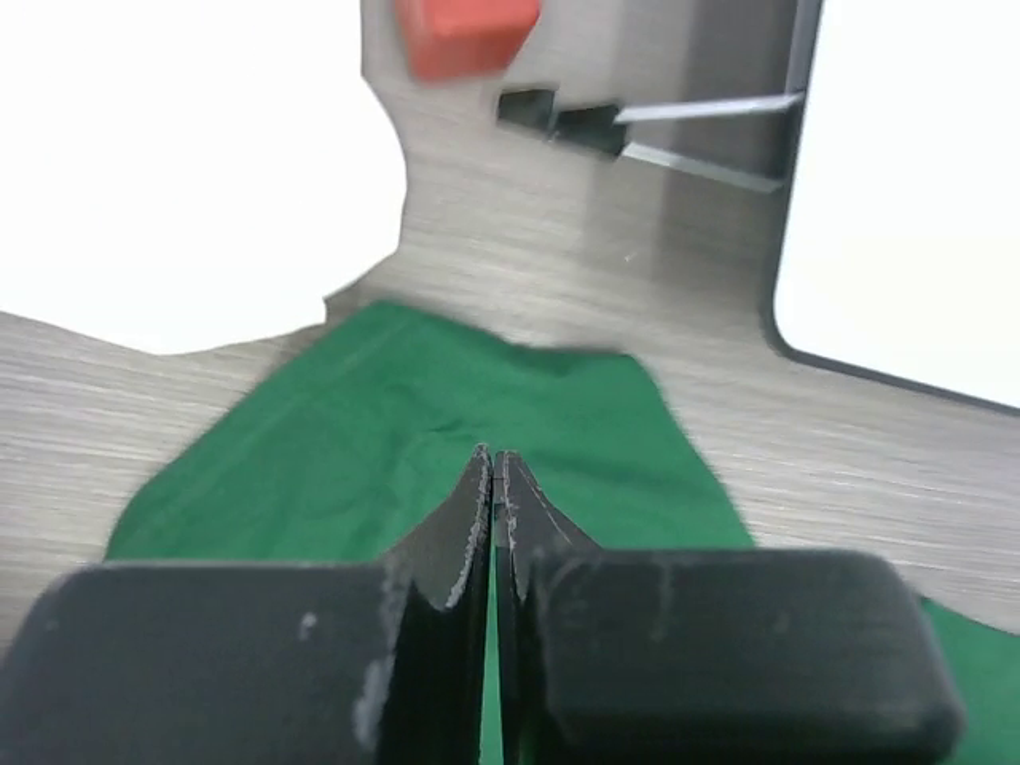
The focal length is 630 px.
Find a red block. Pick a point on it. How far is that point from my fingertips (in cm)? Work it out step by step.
Where the fingertips would meet: at (497, 462), depth ≈ 14.9 cm
Red block: at (455, 39), depth ≈ 28.3 cm
Ahead = object depth - fingertip depth = 28.3 - 14.9 = 13.4 cm
Right of the fingertips ≈ -2.2 cm
Down from the fingertips ≈ -17.6 cm
Distance = √(ahead² + right² + down²) = √(13.4² + (-2.2)² + (-17.6)²) = 22.2 cm
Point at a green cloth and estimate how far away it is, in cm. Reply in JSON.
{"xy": [353, 442], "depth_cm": 33.1}
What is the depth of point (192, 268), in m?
0.280
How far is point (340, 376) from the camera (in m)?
0.329
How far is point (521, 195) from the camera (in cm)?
34.6
